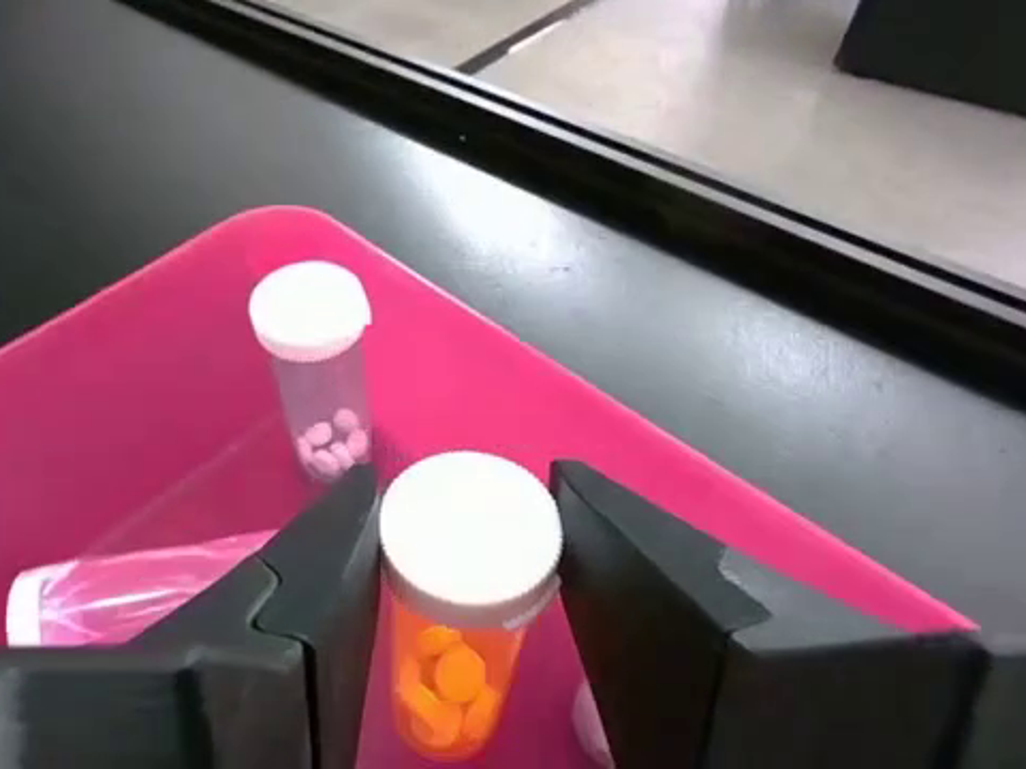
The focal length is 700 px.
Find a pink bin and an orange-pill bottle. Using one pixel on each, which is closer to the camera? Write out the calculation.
Pink bin: pixel (97, 445), depth ≈ 16.9 cm
Orange-pill bottle: pixel (471, 537), depth ≈ 9.1 cm
Depths: 9.1 < 16.9
Closer: orange-pill bottle
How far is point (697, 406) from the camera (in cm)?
22.1
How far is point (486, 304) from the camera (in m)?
0.257
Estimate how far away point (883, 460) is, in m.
0.205
